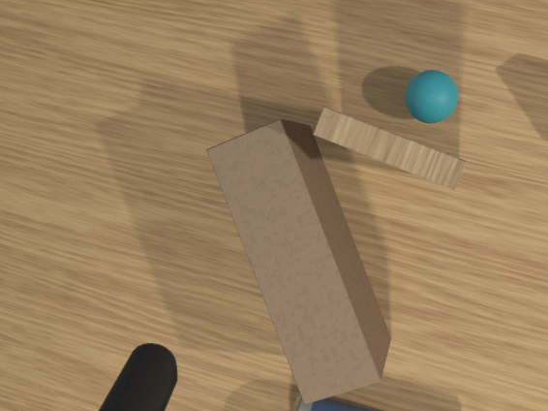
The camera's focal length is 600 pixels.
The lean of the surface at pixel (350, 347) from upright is 90°.
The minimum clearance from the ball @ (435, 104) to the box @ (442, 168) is 0.6 inches.
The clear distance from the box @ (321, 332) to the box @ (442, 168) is 0.9 inches.
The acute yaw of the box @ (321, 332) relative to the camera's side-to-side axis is 68°.
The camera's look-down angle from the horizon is 74°.
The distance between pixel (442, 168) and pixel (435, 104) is 3.9 inches.
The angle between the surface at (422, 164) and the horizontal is 0°.
